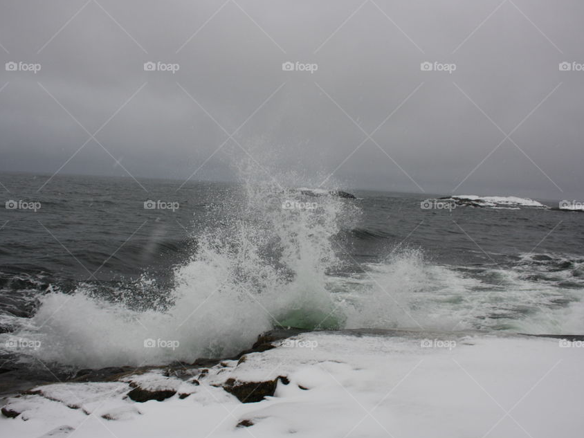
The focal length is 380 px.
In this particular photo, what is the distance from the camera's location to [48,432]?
12.6 feet

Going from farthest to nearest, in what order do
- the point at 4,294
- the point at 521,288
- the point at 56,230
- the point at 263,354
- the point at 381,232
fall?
the point at 381,232, the point at 56,230, the point at 521,288, the point at 4,294, the point at 263,354

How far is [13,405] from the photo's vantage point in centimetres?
457

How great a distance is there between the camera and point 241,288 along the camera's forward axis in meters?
8.76

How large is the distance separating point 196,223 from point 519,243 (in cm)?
2107

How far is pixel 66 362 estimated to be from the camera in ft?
22.7

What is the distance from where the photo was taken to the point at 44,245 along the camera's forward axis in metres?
16.1

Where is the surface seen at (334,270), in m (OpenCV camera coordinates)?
(1.56, 1.89, 14.24)

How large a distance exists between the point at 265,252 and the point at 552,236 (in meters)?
25.4

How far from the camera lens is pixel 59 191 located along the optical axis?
154 feet

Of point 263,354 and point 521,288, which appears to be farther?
point 521,288

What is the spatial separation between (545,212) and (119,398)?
3244 inches

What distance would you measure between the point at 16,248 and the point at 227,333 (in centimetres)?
1262

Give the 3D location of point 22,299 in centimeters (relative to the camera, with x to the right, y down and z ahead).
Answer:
(-722, 217, 1018)

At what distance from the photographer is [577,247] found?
938 inches

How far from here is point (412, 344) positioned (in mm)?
5910

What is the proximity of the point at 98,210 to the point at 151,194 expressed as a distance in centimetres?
2531

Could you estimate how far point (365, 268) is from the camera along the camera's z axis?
49.3ft

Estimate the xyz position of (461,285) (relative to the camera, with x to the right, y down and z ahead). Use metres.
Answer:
(5.54, 2.17, 12.64)

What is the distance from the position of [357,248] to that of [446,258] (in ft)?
14.8

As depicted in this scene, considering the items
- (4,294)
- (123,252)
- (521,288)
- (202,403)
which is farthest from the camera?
(123,252)

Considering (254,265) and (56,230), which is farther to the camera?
(56,230)

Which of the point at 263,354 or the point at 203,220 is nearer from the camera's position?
the point at 263,354
